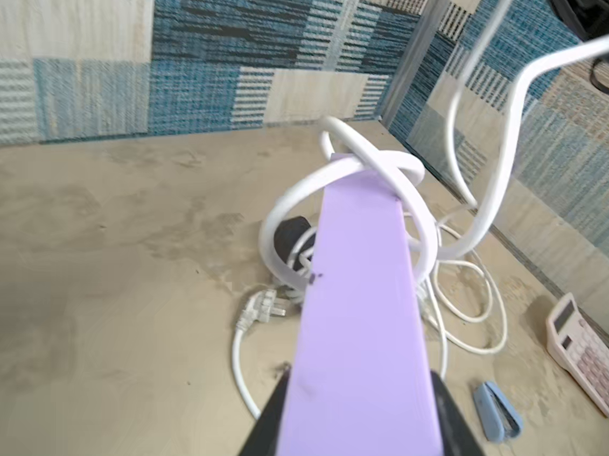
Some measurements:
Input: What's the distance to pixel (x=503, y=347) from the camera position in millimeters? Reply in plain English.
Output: From where the picture was taken, pixel (x=503, y=347) is about 516 mm away.
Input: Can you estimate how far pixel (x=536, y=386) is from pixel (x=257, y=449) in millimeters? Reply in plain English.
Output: The direct distance between pixel (x=257, y=449) and pixel (x=536, y=386) works out to 555 mm.
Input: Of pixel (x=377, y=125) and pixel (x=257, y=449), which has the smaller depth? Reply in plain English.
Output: Comparing pixel (x=377, y=125) and pixel (x=257, y=449), the smaller distance from the camera belongs to pixel (x=257, y=449).
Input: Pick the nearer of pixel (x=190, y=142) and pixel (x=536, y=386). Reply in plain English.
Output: Measured from the camera, the closer of pixel (x=190, y=142) and pixel (x=536, y=386) is pixel (x=536, y=386).
